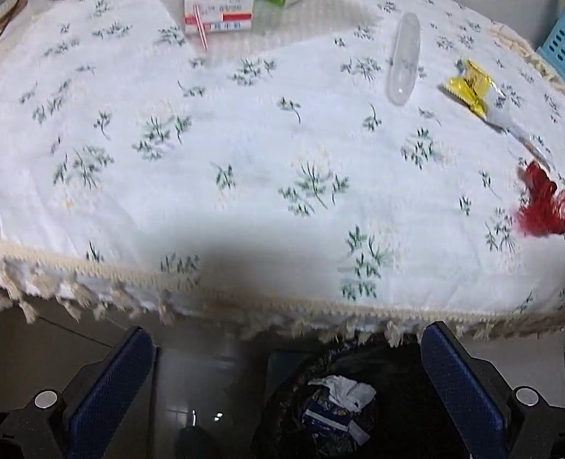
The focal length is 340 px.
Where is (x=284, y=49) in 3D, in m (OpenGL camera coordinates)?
(0.002, 0.172, -0.287)

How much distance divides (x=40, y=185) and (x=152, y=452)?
922mm

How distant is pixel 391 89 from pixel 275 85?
0.108 meters

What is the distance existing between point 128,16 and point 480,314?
0.447m

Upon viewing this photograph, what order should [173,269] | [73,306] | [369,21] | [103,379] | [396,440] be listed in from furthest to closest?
[396,440] > [369,21] > [73,306] > [173,269] > [103,379]

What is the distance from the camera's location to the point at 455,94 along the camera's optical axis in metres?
0.300

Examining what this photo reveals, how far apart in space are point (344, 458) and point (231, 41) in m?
0.675

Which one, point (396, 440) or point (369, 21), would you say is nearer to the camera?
point (369, 21)

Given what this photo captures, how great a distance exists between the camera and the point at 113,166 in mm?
205

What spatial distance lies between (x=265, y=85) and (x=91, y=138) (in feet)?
0.472

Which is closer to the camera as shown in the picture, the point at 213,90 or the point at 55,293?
the point at 55,293

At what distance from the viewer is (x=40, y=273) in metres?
0.179

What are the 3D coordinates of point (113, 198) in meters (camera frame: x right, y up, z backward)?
(-0.107, 0.020, -0.194)

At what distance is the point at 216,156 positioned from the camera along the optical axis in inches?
8.62

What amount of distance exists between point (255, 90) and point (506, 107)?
28.0 centimetres

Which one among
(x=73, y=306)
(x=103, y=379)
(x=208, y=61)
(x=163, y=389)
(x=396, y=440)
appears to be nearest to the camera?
(x=103, y=379)

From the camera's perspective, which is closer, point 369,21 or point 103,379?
point 103,379

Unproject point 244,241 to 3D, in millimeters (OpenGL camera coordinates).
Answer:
(-22, -7, -194)

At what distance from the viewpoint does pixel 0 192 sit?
18.2cm

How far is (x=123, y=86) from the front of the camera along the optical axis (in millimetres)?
241

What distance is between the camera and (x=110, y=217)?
7.36 inches

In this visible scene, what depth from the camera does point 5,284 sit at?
0.172 meters

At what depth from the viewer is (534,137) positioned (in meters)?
0.301
